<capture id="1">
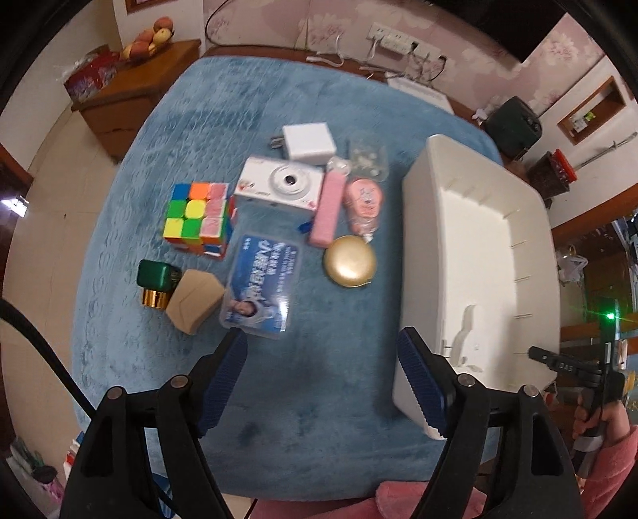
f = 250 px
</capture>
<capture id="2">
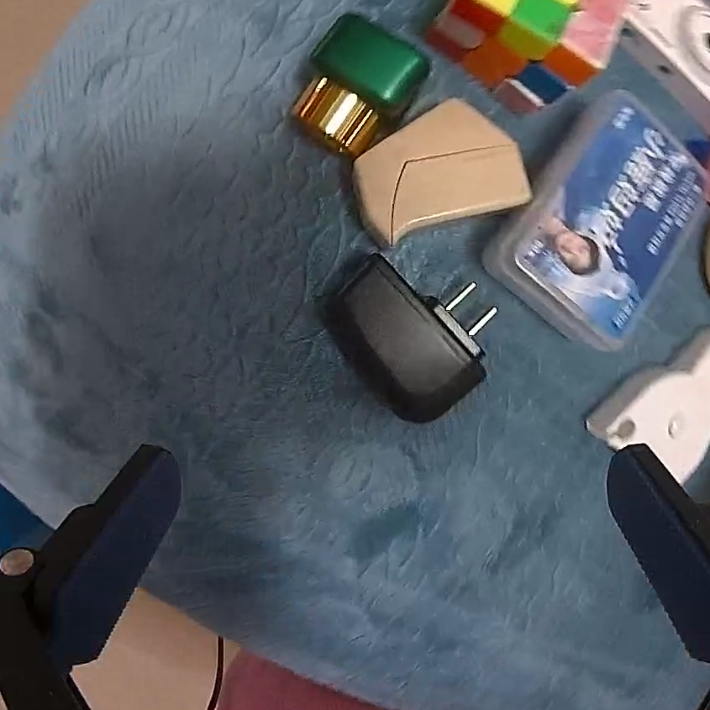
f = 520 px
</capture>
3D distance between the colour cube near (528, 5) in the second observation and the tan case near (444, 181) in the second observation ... 7.8 cm
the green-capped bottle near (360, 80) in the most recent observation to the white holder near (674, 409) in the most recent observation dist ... 20.6 cm
